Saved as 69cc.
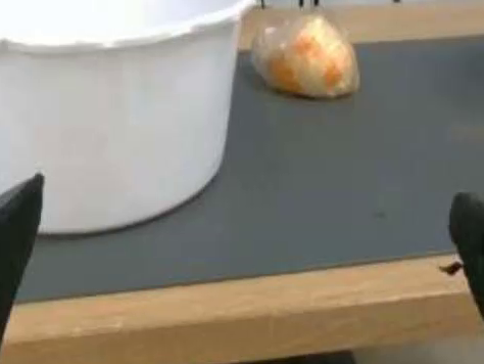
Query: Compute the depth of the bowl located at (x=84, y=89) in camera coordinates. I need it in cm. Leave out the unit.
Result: 26.4
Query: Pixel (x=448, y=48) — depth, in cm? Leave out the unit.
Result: 64.0
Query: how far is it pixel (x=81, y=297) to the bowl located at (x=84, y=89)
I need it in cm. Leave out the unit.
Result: 8.5
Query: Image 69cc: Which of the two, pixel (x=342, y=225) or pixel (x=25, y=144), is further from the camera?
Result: pixel (x=342, y=225)
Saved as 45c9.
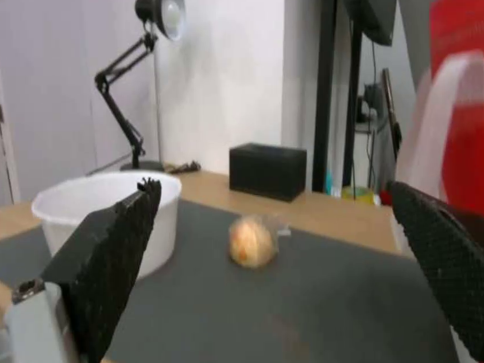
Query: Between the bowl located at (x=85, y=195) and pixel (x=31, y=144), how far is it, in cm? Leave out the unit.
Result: 76.8
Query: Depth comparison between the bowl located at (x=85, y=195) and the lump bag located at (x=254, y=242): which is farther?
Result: bowl
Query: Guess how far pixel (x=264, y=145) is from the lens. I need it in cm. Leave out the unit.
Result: 88.4
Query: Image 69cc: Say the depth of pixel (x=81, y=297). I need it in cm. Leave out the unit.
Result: 26.6
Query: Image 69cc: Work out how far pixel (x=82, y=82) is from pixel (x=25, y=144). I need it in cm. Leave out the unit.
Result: 4.5
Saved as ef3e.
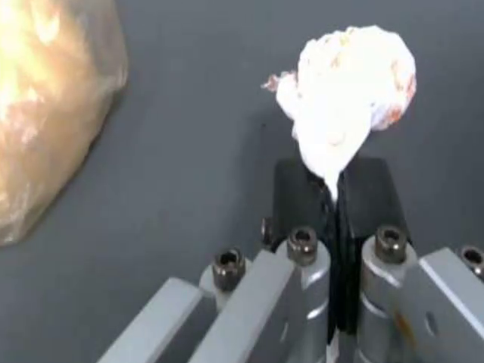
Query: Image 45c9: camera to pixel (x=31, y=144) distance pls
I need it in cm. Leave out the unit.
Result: 110.8
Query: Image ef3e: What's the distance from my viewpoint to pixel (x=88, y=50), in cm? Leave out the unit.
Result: 14.6
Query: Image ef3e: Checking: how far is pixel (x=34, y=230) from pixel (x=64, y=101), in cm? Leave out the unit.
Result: 3.5
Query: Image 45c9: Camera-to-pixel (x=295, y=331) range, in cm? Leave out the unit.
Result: 35.8
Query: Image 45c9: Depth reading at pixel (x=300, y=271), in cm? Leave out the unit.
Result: 47.0
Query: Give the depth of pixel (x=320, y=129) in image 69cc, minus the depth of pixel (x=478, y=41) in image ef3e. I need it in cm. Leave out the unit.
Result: 26.6
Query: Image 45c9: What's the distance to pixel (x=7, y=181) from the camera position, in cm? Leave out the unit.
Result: 110.0
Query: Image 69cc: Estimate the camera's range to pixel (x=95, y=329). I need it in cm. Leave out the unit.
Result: 25.4
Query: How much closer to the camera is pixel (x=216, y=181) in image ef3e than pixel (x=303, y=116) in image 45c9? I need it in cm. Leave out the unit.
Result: 85.7
